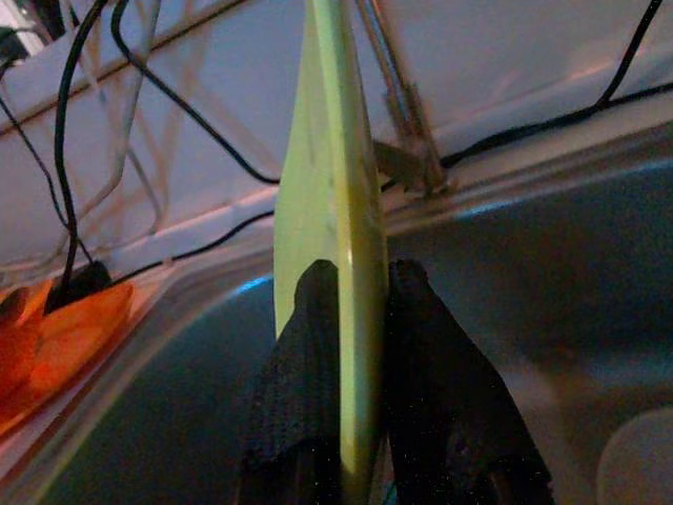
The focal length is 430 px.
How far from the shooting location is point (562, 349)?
342 mm

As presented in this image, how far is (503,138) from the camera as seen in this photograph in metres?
0.36

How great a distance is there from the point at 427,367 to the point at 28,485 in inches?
11.37

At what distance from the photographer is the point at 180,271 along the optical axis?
0.43m

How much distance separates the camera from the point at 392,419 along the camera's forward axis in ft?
0.23

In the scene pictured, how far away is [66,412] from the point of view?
0.951 ft

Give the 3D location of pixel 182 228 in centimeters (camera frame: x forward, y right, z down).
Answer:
(46.4, -17.1, -1.8)

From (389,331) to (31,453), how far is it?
0.996ft

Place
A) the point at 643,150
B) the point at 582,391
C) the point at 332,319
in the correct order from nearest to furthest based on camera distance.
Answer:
the point at 332,319 → the point at 643,150 → the point at 582,391

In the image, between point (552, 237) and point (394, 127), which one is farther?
point (394, 127)

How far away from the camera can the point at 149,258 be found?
0.48 metres

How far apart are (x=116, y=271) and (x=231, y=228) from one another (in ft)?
0.54

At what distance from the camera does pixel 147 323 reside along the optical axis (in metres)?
0.37

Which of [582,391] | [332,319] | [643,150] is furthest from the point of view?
[582,391]

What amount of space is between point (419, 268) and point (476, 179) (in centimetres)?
27.8

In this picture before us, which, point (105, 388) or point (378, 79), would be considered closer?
point (105, 388)

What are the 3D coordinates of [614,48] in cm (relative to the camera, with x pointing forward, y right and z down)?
(32.6, 21.9, -15.4)

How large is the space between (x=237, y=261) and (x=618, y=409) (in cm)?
34.3

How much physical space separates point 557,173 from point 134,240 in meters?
0.44

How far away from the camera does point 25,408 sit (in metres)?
0.30

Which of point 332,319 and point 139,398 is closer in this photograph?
point 332,319

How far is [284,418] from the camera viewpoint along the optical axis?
0.192 feet

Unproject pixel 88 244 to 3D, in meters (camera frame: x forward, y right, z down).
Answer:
(0.488, -0.291, 0.000)
